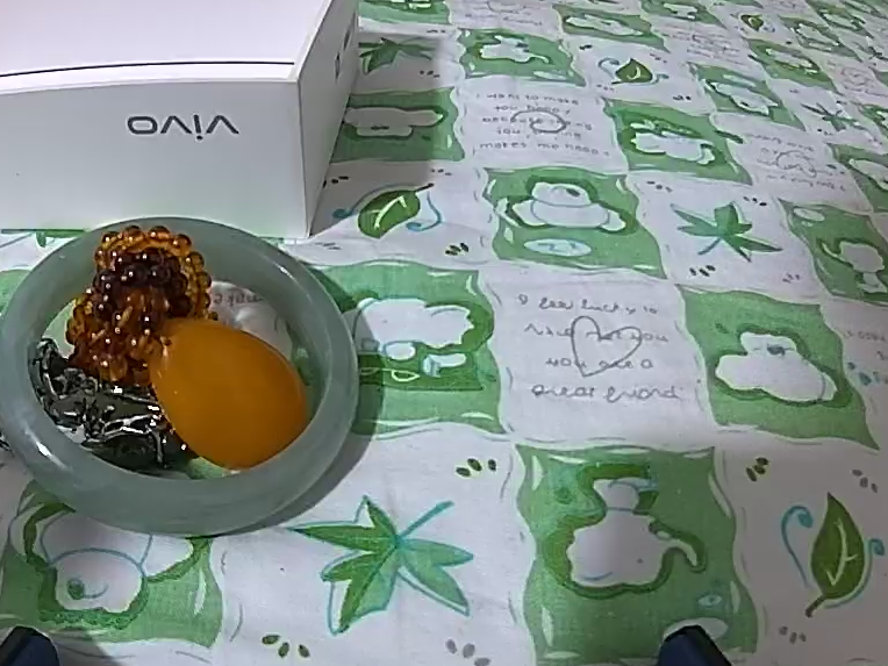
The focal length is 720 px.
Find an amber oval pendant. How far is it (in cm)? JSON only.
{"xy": [235, 382], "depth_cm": 12.4}
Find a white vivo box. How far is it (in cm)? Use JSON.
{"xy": [37, 143], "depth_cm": 15.4}
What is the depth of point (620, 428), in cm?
13.7
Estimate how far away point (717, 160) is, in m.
0.20
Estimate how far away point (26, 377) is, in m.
0.12
